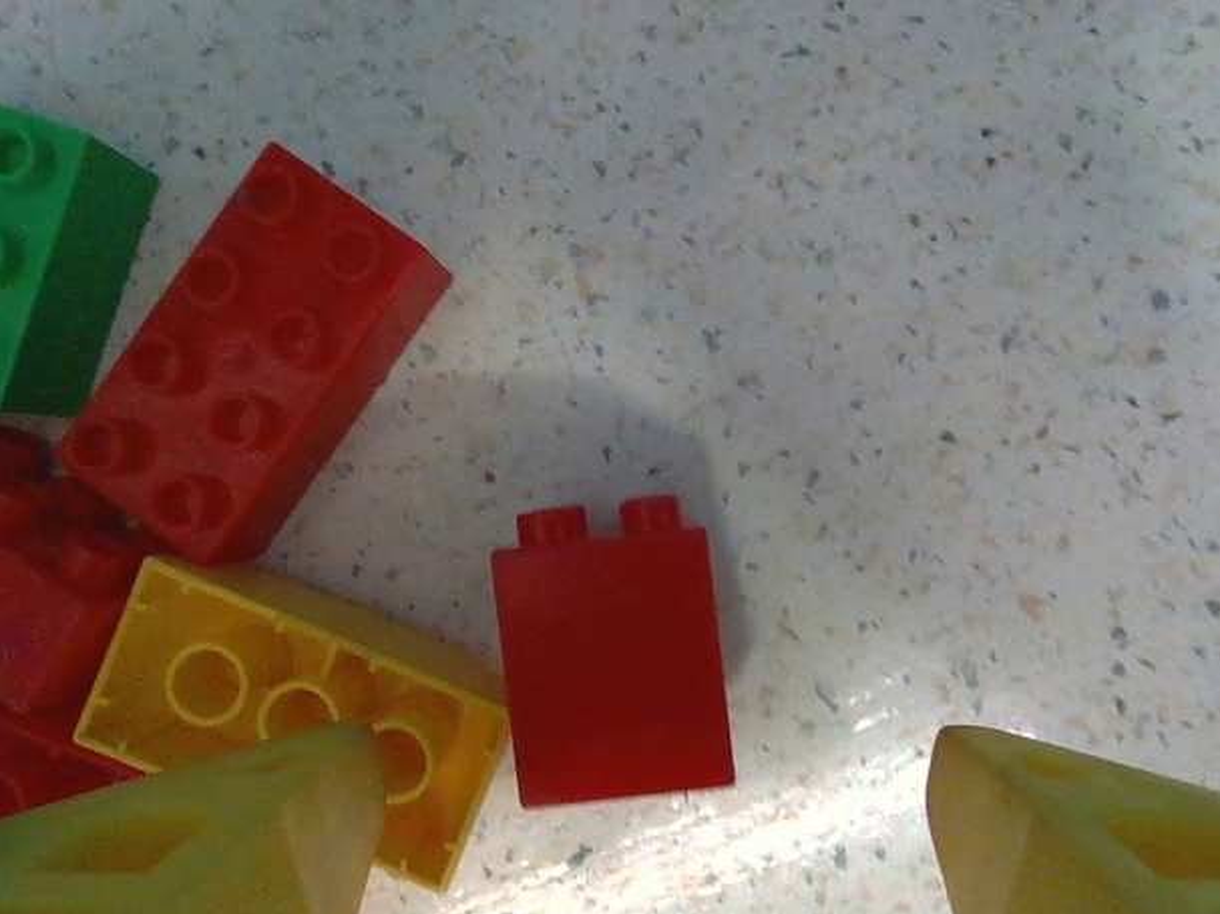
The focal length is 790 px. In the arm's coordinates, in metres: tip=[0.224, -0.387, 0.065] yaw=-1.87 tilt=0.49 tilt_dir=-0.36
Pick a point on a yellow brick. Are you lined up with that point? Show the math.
Yellow brick: pixel (300, 704)
Going straight down, the gripper lands at: (647, 722)
Offset right in the image ≈ -0.056 m
Offset up in the image ≈ -0.002 m
Image right, in the arm's axes = (cos(yaw), sin(yaw)) = (cos(-1.87), sin(-1.87)) = (-0.295, -0.956)
Image up, in the arm's axes = (-sin(yaw), cos(yaw)) = (0.956, -0.295)
Move = offset right × image right + offset up × image up = -0.056 × (-0.295, -0.956) + (-0.002) × (0.956, -0.295) = (0.015, 0.054) m
Target = tip + move = (0.224, -0.387) + (0.015, 0.054) = (0.239, -0.333) m
Length of the move = √(0.015² + 0.054²) = 0.056 m
Lined up (within 0.02 m)? 0.056 ≥ 0.02, so no
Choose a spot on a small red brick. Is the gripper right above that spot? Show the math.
Small red brick: pixel (614, 653)
Going straight down, the gripper lands at: (647, 722)
Offset right in the image ≈ -0.004 m
Offset up in the image ≈ 0.010 m
Image right, in the arm's axes = (cos(yaw), sin(yaw)) = (cos(-1.87), sin(-1.87)) = (-0.295, -0.956)
Image up, in the arm's axes = (-sin(yaw), cos(yaw)) = (0.956, -0.295)
Move = offset right × image right + offset up × image up = -0.004 × (-0.295, -0.956) + 0.010 × (0.956, -0.295) = (0.011, 0.001) m
Target = tip + move = (0.224, -0.387) + (0.011, 0.001) = (0.235, -0.386) m
Length of the move = √(0.011² + 0.001²) = 0.011 m
Lined up (within 0.02 m)? 0.011 < 0.02, so yes
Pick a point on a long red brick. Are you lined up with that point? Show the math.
Long red brick: pixel (250, 352)
Going straight down, the gripper lands at: (647, 722)
Offset right in the image ≈ -0.063 m
Offset up in the image ≈ 0.056 m
Image right, in the arm's axes = (cos(yaw), sin(yaw)) = (cos(-1.87), sin(-1.87)) = (-0.295, -0.956)
Image up, in the arm's axes = (-sin(yaw), cos(yaw)) = (0.956, -0.295)
Move = offset right × image right + offset up × image up = -0.063 × (-0.295, -0.956) + 0.056 × (0.956, -0.295) = (0.072, 0.044) m
Target = tip + move = (0.224, -0.387) + (0.072, 0.044) = (0.296, -0.343) m
Length of the move = √(0.072² + 0.044²) = 0.084 m
Lined up (within 0.02 m)? 0.084 ≥ 0.02, so no
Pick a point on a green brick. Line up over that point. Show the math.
Green brick: pixel (59, 252)
Going straight down, the gripper lands at: (647, 722)
Offset right in the image ≈ -0.097 m
Offset up in the image ≈ 0.073 m
Image right, in the arm's axes = (cos(yaw), sin(yaw)) = (cos(-1.87), sin(-1.87)) = (-0.295, -0.956)
Image up, in the arm's axes = (-sin(yaw), cos(yaw)) = (0.956, -0.295)
Move = offset right × image right + offset up × image up = -0.097 × (-0.295, -0.956) + 0.073 × (0.956, -0.295) = (0.098, 0.071) m
Target = tip + move = (0.224, -0.387) + (0.098, 0.071) = (0.322, -0.316) m
Length of the move = √(0.098² + 0.071²) = 0.121 m
Already lined up (within 0.02 m)? 0.121 ≥ 0.02, so no
